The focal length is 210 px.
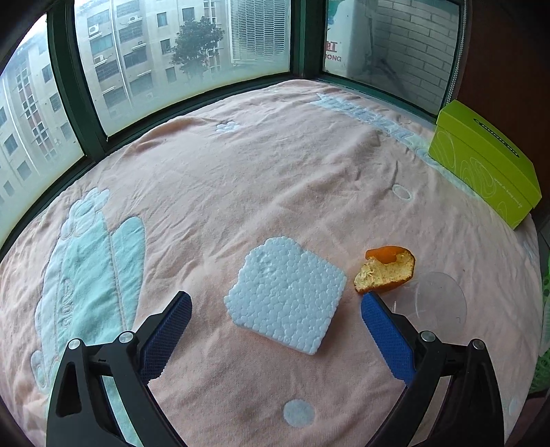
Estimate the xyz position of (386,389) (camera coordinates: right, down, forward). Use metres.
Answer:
(0.075, 0.103, 0.098)

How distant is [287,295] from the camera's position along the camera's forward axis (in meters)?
0.12

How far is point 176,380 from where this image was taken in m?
0.10

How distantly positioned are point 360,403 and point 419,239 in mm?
151

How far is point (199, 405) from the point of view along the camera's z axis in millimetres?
96

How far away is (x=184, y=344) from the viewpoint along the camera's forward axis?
121 mm

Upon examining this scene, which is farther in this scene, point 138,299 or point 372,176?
point 372,176

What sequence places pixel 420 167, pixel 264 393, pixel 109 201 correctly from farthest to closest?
1. pixel 420 167
2. pixel 109 201
3. pixel 264 393

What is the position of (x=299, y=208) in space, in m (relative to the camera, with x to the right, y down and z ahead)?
(0.023, -0.023, 0.190)

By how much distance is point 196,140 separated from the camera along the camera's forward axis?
277 mm

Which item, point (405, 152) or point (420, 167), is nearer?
point (420, 167)

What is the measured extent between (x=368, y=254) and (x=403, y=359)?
8.4cm

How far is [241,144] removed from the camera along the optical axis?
0.863 ft

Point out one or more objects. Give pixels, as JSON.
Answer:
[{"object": "round clear plastic lid", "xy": [440, 299]}]

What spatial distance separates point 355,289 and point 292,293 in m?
0.05

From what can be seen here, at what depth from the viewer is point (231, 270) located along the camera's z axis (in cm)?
15.4

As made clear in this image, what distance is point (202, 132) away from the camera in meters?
0.29

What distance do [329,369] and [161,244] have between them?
16.7 centimetres
